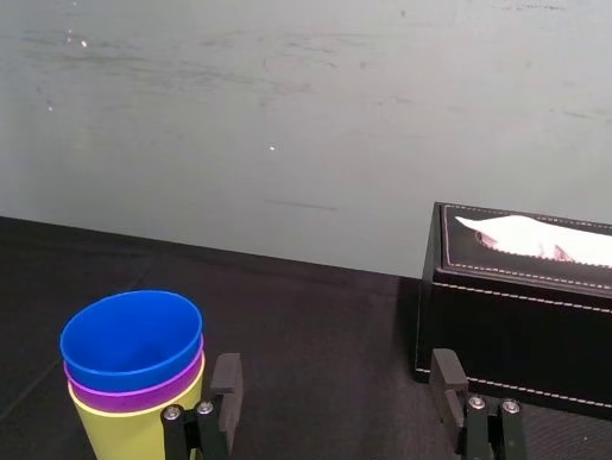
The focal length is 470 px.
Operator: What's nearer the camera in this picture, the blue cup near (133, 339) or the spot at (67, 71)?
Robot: The blue cup near (133, 339).
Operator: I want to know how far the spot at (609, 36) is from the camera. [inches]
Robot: 22.1 in.
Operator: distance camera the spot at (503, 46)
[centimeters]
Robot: 59.4 cm.
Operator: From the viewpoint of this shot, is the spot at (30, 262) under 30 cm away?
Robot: No.
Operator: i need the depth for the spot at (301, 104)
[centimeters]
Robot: 68.8 cm.
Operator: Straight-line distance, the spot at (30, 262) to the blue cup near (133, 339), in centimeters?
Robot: 28.6 cm.
